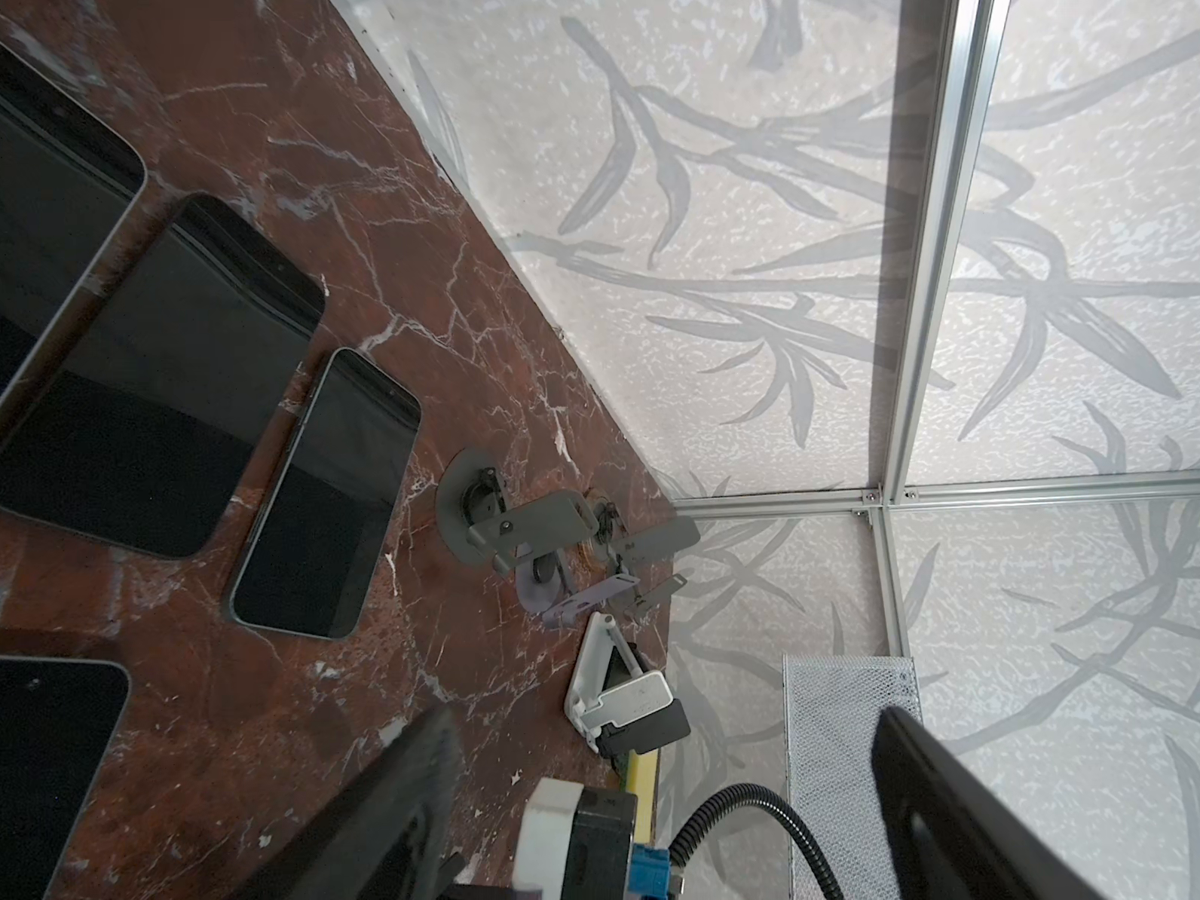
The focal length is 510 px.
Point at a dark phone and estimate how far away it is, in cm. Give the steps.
Position in the image: (122, 458)
Edge pixels: (75, 531), (281, 254)
Apparent size = sqrt((281 - 75)^2 + (531 - 254)^2) = 345 px
True size ≈ 14.5 cm
Depth = focal length * true size / apparent size = 510 * 14.5 / 345 = 21.4 cm
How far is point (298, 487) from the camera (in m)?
0.270
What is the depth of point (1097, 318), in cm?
54.9
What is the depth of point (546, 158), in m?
0.440
